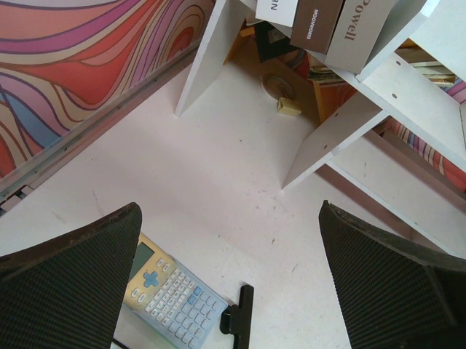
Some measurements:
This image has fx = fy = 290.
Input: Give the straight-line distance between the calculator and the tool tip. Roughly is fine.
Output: 26 cm
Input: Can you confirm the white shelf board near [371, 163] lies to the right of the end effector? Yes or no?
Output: yes
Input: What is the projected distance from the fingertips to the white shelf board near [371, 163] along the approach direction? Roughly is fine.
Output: 24 cm
